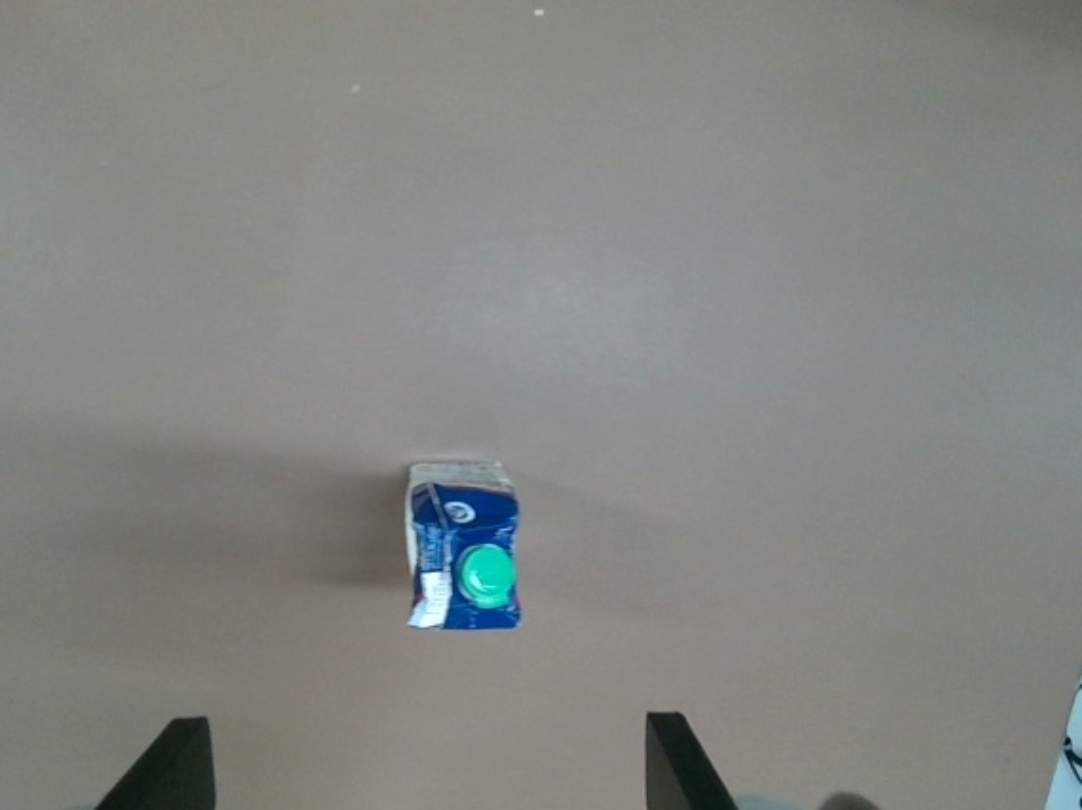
Operator: Looking at the green cap, how wide is it? No need to be exact. Say it as you would aloud.
Robot: Three centimetres.
Operator: Tell me how far into the scene the green cap sits, measured from the camera. No need to be exact. Say it as you would aloud.
Robot: Forty-two centimetres.
